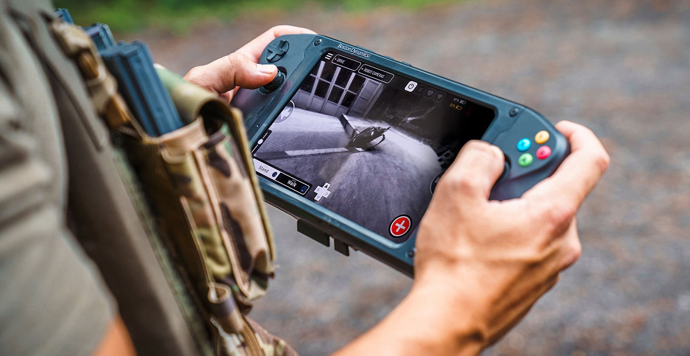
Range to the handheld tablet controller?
About 49cm.
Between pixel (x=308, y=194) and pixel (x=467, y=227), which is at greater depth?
Pixel (x=308, y=194).
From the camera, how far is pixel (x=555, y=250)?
About 40cm.
